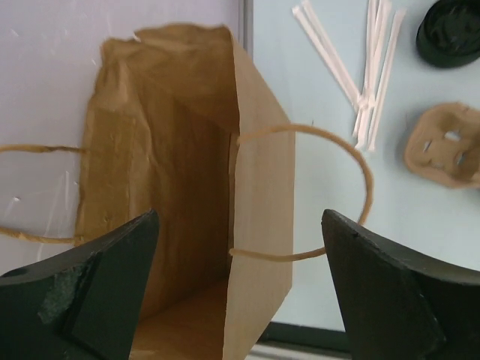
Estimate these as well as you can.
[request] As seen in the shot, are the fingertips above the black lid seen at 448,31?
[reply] no
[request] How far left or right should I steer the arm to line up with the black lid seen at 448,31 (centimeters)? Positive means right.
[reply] +28
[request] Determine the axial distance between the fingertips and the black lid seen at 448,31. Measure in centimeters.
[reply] 32
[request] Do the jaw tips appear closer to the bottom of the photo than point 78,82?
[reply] yes
